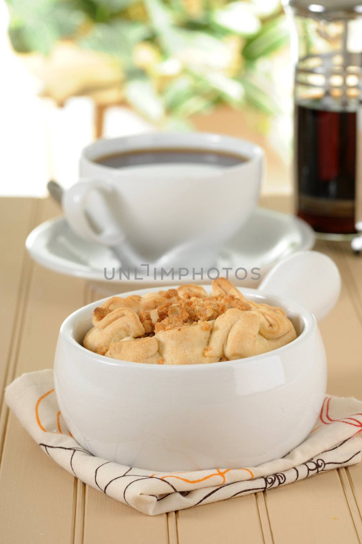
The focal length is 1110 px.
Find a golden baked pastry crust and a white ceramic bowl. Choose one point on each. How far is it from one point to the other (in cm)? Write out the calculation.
Golden baked pastry crust: at (187, 327), depth ≈ 44.8 cm
White ceramic bowl: at (191, 400), depth ≈ 43.1 cm
Gap in the image plane ≈ 2.8 cm
Depth gap = 44.8 - 43.1 = 1.7 cm
Straight-line distance = √(gap in the image plane² + depth gap²) = √(2.8² + 1.7²) = 3.3 cm
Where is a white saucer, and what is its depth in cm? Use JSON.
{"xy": [234, 255], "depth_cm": 67.4}
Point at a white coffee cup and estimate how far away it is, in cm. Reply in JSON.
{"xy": [165, 200], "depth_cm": 62.2}
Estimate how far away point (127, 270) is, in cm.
65.1
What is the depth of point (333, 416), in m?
0.483
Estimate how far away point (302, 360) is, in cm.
44.9
